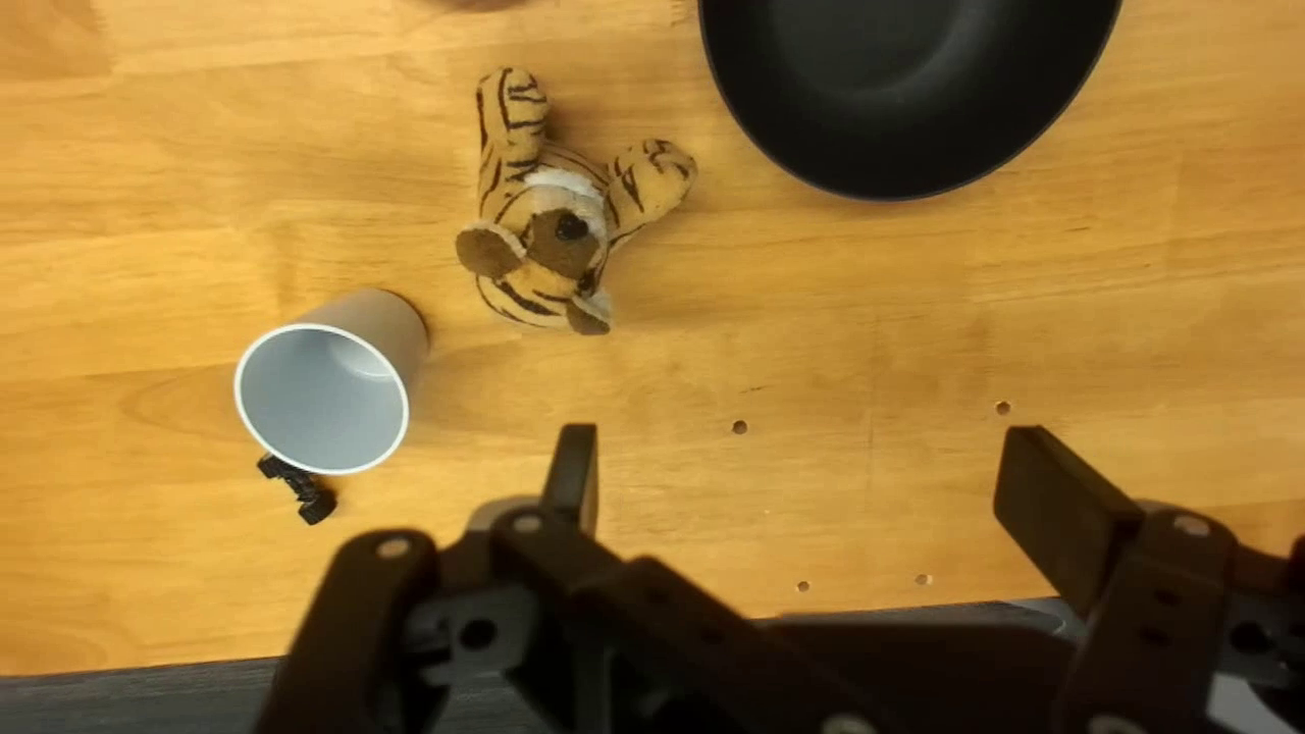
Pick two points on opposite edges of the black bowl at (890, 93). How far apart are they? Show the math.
Actual span ≈ 14.4 cm
Edges: (726, 99), (1071, 99)
Apparent span = 1071 - 726 = 345 px
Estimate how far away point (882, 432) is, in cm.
45.3
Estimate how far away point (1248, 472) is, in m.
0.470
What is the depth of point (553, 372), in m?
0.433
